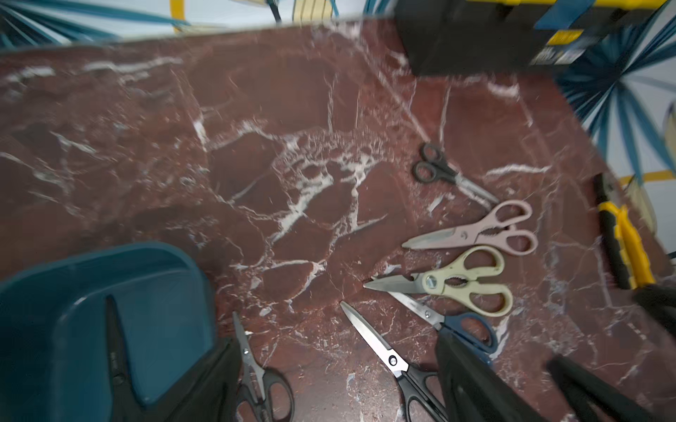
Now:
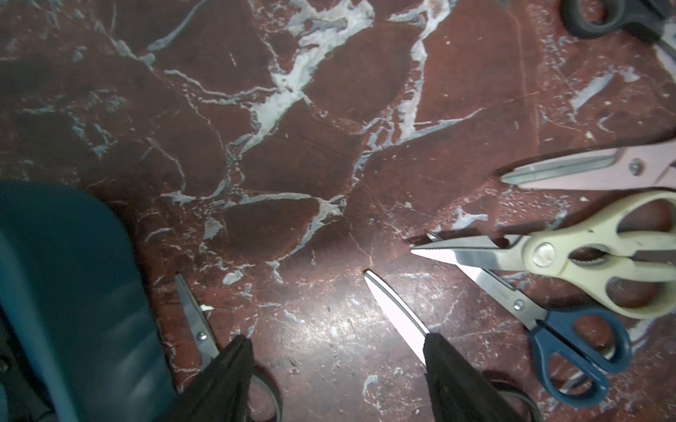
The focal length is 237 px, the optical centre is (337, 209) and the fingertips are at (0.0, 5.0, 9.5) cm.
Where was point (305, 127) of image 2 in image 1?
[304, 227]
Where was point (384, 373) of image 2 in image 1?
[358, 371]
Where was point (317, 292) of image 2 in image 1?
[313, 317]
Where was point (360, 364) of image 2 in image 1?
[342, 366]
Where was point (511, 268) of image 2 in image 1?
[417, 291]
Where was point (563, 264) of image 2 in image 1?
[443, 287]
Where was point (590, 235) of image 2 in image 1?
[451, 269]
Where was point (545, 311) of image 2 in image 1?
[442, 316]
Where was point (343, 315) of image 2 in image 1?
[330, 331]
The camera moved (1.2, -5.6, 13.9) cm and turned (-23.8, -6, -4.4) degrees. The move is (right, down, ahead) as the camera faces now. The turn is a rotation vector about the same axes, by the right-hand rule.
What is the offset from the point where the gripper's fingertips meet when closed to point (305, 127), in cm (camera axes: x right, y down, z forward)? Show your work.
Same point in image 1: (304, 227)
Lens distortion: small
Without the rotation = (304, 227) rotated by (23.8, 6, 4.4) degrees = (331, 124)
Parallax in x = 331 - 305 = 26 px
Pixels from centre = 331 - 337 = -6 px
Depth = (focal length · move right - pixels from centre · move ahead) / parallax = (237 · 1.2 - (-6) · 13.9) / 26 = (284.4 - (-83.4)) / 26 = 367.8 / 26 = 14.1 cm
Right of the camera ≈ -1.9 cm
Down from the camera ≈ -4.6 cm
From the fingertips = (right, down, depth) - fingertips = (-1.9, -4.6, 14.1) - (0.0, 5.0, 9.5) = (-1.9, -9.6, 4.6) cm
Between the fingers? no
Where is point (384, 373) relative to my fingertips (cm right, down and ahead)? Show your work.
Same point in image 1: (358, 371)
Lens distortion: small
Without the rotation = (358, 371) rotated by (23.8, 6, 4.4) degrees = (371, 256)
Parallax in y = 256 - 373 = -117 px
Pixels from centre = 256 - 209 = 47 px
Depth = (focal length · move down - pixels from centre · move ahead) / parallax = (237 · (-5.6) - 47 · 13.9) / (-117) = (-1327.2 - 653.3) / (-117) = -1980.5 / (-117) = 16.9 cm
Right of the camera ≈ 3.3 cm
Down from the camera ≈ 11.0 cm
From the fingertips = (right, down, depth) - fingertips = (3.3, 11.0, 16.9) - (0.0, 5.0, 9.5) = (3.3, 6.0, 7.4) cm
Between the fingers? no
